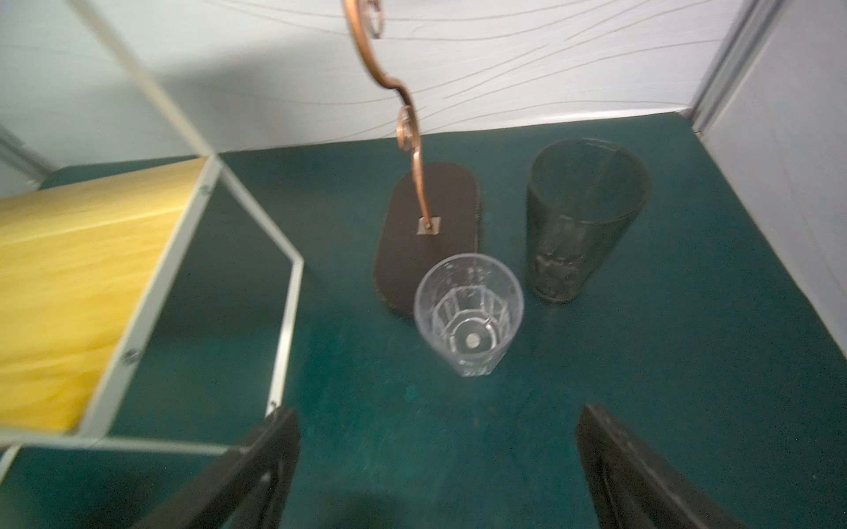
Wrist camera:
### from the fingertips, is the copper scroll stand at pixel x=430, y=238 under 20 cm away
No

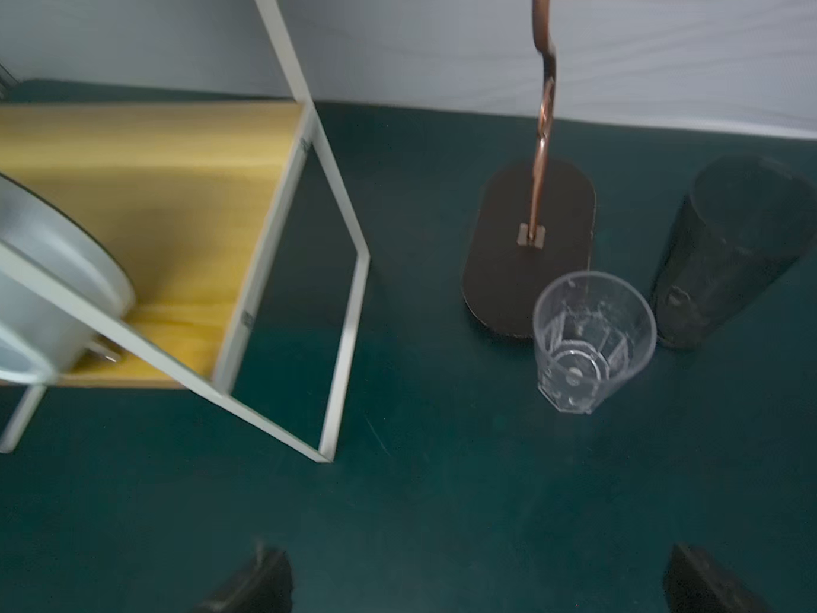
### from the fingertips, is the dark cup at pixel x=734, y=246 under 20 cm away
No

